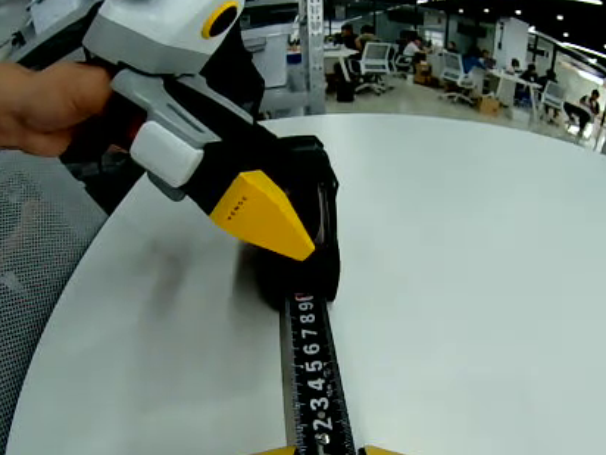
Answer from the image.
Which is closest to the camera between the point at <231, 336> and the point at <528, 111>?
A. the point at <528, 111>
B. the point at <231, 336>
B. the point at <231, 336>
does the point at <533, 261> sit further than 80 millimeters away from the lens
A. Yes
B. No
A. Yes
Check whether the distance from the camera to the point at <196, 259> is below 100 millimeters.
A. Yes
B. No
B. No
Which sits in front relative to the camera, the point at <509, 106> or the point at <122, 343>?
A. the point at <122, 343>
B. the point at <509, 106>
A. the point at <122, 343>
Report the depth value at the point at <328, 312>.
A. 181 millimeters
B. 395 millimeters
A. 181 millimeters
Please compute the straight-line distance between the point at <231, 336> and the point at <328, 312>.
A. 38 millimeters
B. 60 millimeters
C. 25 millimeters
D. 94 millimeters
B. 60 millimeters
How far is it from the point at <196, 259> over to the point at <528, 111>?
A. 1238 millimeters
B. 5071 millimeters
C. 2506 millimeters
B. 5071 millimeters
